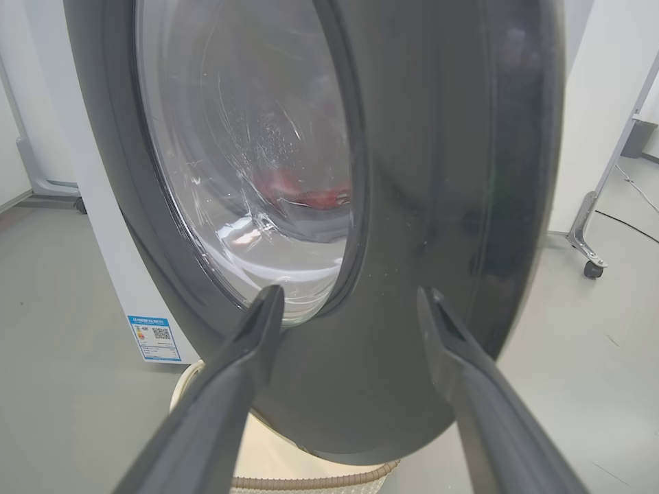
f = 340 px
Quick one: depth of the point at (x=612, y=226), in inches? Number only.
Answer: 50.9
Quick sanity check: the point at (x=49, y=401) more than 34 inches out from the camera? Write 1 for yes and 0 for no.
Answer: 0
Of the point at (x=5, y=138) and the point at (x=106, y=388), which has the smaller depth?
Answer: point at (x=106, y=388)
